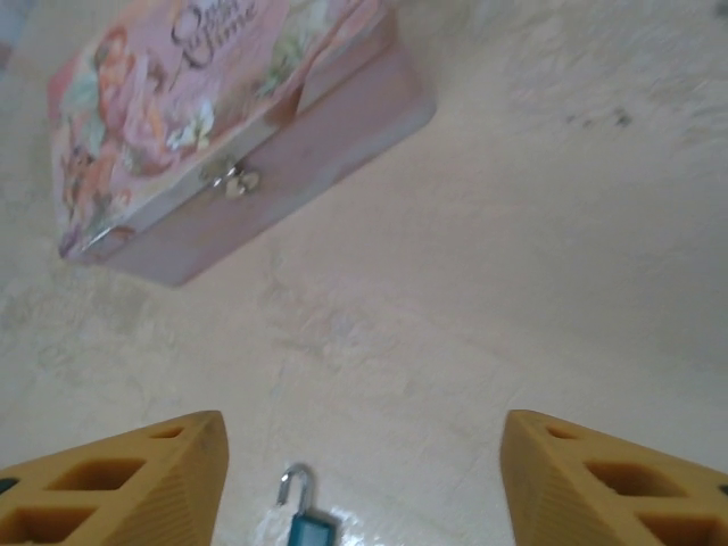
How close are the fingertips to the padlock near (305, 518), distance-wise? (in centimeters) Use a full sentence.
The straight-line distance between the gripper tips and the padlock near (305, 518) is 18.5 cm.

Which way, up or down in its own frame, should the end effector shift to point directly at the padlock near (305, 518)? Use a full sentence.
In the gripper's frame, the vertical direction toward the padlock near (305, 518) is down.

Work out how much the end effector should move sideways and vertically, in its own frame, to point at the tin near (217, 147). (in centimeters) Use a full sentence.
In the gripper's own frame, pointing the fingers straight at the tin near (217, 147) calls for a shift of 8.0 cm to the left and 2.4 cm up.

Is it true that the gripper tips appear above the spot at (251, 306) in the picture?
No.

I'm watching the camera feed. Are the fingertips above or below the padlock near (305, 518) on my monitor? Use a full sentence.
In the photo, the fingertips are above the padlock near (305, 518).

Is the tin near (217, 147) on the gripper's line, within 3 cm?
No.

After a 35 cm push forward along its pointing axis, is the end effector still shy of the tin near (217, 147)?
No.

